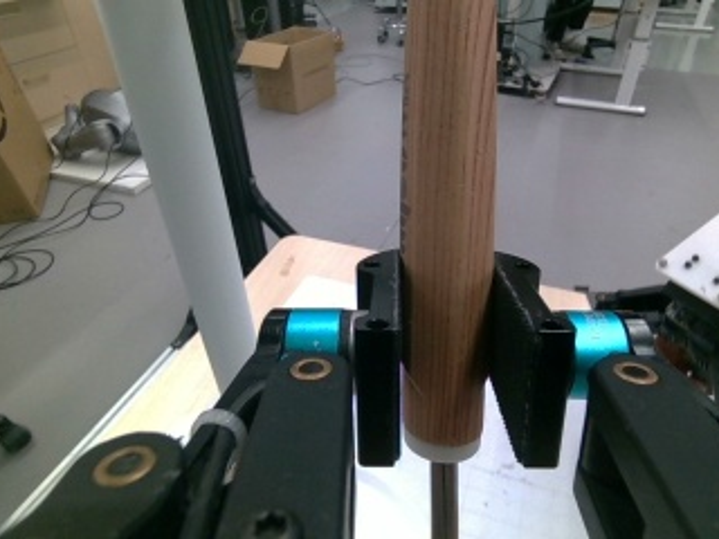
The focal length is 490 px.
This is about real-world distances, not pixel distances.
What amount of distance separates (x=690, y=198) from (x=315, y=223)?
5.176ft

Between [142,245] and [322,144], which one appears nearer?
[142,245]

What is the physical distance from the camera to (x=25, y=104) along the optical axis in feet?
6.991

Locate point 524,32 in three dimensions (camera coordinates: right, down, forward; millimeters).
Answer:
(1064, -1526, 3052)

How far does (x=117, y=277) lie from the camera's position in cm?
166.5

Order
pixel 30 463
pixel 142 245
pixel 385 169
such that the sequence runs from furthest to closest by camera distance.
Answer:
pixel 385 169 → pixel 142 245 → pixel 30 463

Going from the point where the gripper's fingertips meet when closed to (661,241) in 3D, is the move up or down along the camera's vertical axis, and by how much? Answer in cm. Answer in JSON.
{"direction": "up", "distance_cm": 11.3}

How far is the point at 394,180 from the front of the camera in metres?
2.134

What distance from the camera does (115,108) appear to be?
2186 mm

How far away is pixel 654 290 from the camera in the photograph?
0.364 meters

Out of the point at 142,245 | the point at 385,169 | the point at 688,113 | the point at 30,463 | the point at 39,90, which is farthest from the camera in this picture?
the point at 688,113

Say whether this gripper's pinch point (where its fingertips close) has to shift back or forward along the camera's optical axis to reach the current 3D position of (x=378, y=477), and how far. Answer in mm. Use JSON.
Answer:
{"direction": "forward", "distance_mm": 304}

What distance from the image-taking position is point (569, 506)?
39.6 cm

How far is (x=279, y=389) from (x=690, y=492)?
0.049 metres

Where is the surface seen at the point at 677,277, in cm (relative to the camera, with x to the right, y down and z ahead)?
(21.3, 0.5, 30.9)

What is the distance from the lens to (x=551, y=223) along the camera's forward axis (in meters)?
1.850

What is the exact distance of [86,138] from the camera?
2205 millimetres

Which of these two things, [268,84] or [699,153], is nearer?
[699,153]

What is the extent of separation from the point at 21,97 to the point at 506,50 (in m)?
2.499

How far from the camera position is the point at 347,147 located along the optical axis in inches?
95.08

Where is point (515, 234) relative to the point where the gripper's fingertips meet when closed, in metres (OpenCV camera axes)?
(0.570, -0.139, 1.683)

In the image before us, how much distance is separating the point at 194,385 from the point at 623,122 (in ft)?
9.253

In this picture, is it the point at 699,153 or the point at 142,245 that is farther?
the point at 699,153

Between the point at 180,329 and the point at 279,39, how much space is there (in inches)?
75.45

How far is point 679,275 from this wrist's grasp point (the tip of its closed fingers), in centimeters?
27.7

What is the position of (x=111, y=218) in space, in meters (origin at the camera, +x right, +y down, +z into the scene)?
(-0.947, -0.194, 1.939)

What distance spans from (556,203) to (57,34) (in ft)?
8.147
